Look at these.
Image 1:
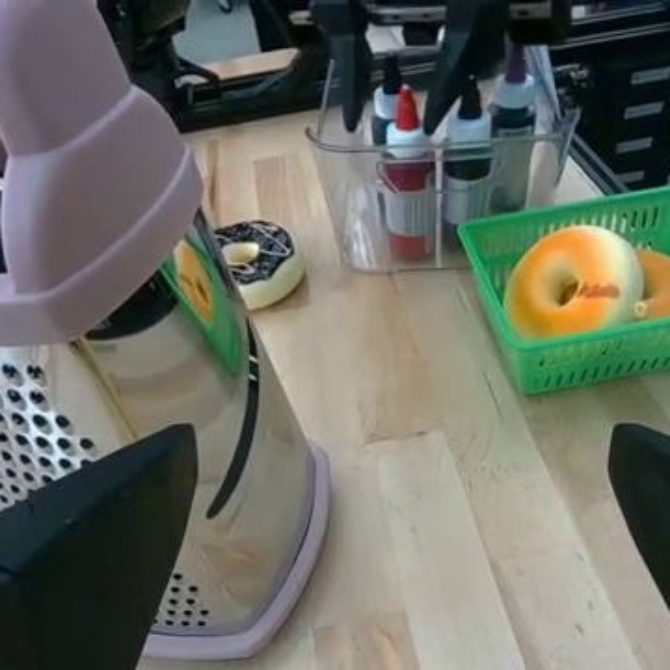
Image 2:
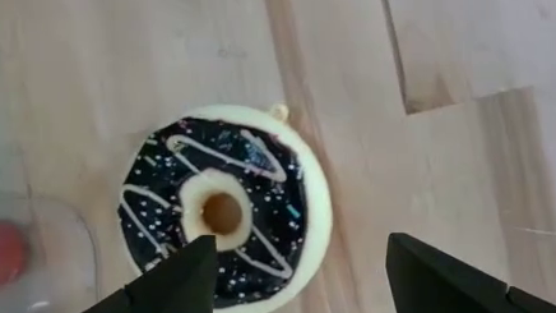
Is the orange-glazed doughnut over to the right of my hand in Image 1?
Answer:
yes
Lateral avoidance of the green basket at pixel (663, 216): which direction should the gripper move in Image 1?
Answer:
left
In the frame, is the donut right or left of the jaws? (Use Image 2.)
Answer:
left
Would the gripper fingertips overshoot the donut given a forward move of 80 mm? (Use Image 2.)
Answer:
yes
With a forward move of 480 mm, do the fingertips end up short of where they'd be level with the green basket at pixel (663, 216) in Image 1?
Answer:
no
